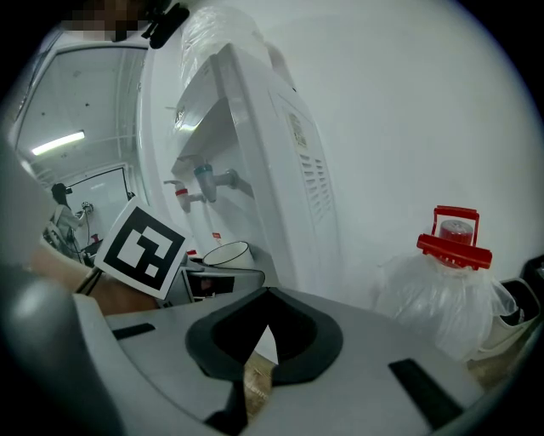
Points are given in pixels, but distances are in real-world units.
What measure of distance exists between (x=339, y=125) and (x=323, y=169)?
5.13 inches

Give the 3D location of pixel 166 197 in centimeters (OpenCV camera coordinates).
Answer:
(-58.1, -11.8, 58.4)

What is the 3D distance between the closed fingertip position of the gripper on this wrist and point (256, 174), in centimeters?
10.0

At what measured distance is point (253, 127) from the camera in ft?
0.364

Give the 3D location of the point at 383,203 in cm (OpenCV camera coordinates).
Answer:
(28.2, -4.2, 26.4)

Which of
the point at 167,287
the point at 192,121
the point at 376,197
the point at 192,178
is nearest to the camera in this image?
the point at 167,287

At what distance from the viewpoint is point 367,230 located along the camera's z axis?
30.4 cm

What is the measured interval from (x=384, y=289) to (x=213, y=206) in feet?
1.701

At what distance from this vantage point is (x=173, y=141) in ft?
0.650

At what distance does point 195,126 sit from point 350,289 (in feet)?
1.911

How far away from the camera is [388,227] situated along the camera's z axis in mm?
271

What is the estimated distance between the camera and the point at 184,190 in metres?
0.218

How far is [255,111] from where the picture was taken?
11.2 cm

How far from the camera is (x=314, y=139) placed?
0.256 m

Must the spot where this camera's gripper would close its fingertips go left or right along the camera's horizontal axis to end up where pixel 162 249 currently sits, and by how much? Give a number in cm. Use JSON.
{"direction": "left", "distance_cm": 8.4}

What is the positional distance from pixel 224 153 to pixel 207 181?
49 mm

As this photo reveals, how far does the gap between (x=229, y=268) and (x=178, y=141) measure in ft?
0.796

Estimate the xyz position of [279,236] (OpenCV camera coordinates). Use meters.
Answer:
(0.008, 0.018, 0.137)

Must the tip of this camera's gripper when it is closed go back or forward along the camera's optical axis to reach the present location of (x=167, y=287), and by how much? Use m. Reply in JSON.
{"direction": "back", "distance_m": 0.025}

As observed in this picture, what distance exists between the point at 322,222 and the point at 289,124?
0.190 m

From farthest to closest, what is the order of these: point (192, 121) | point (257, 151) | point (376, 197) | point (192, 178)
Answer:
point (376, 197) > point (192, 178) > point (192, 121) > point (257, 151)

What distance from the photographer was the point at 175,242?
0.096 metres

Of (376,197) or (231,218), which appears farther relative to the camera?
(376,197)

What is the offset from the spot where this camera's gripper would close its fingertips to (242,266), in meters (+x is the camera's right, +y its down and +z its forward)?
(-0.033, 0.012, 0.061)

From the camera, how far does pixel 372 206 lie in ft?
0.923

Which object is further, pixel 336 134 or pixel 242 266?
pixel 336 134

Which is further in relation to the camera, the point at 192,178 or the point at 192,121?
the point at 192,178
